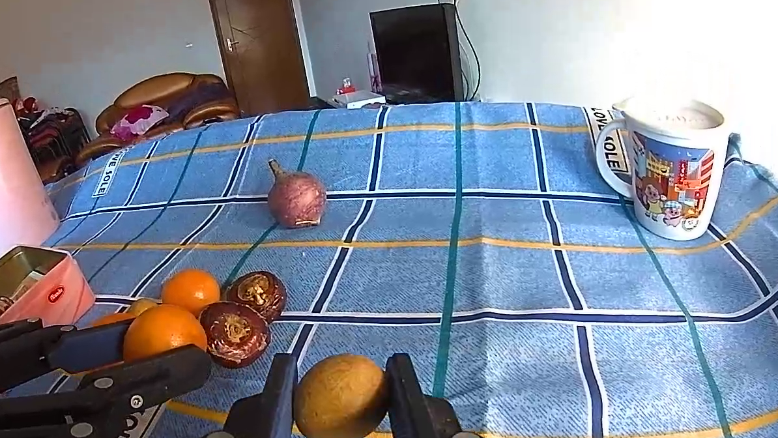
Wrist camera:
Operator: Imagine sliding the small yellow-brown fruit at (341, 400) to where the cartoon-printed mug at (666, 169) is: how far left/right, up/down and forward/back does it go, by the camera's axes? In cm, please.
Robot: Right by 23.2 cm / up by 10.3 cm / forward by 10.6 cm.
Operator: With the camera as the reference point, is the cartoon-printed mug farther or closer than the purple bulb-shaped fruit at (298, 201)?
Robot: Closer.
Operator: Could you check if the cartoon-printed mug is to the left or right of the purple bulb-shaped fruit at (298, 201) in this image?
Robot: Right.
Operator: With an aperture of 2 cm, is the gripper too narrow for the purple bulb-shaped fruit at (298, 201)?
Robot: Yes.
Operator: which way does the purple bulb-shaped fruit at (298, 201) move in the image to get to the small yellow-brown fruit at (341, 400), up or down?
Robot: Down.
